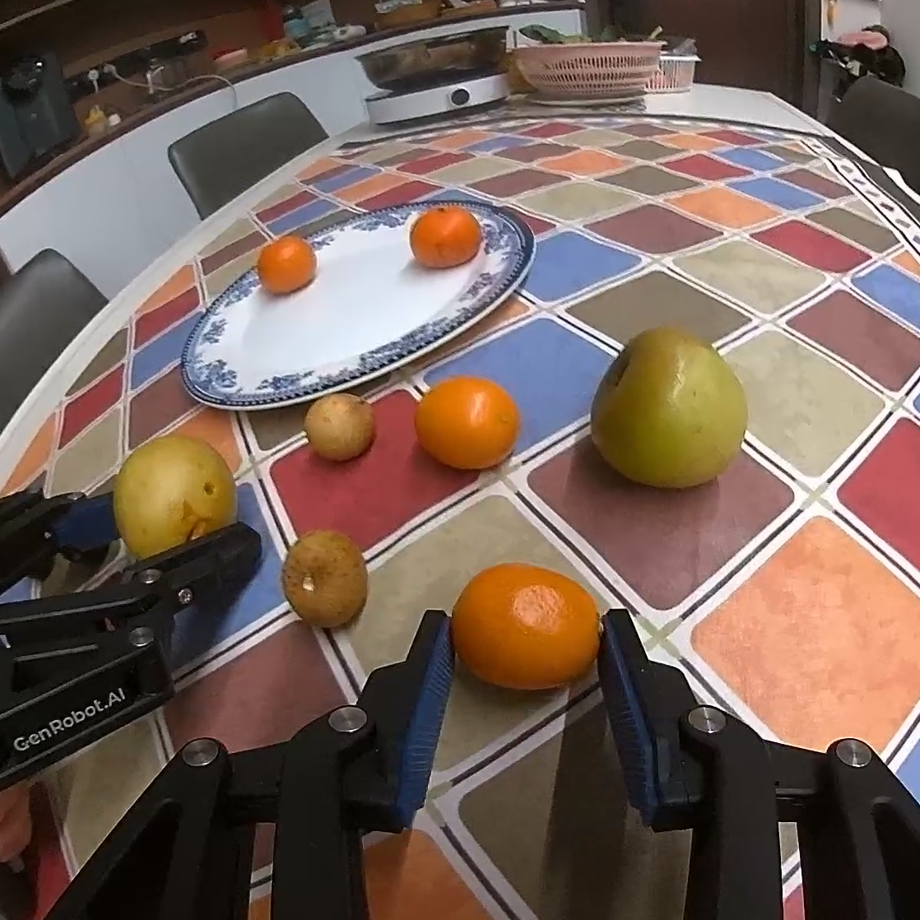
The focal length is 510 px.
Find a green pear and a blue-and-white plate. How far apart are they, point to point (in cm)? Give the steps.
Green pear: pixel (671, 406), depth ≈ 13.3 cm
Blue-and-white plate: pixel (374, 308), depth ≈ 25.5 cm
Gap in the image plane ≈ 14.3 cm
Depth gap = 25.5 - 13.3 = 12.2 cm
Total distance = √(gap in the image plane² + depth gap²) = √(14.3² + 12.2²) = 18.8 cm
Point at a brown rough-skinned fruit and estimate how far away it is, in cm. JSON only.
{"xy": [322, 576], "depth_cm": 13.2}
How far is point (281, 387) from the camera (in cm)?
20.8
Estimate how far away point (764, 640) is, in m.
0.127
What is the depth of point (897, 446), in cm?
16.2
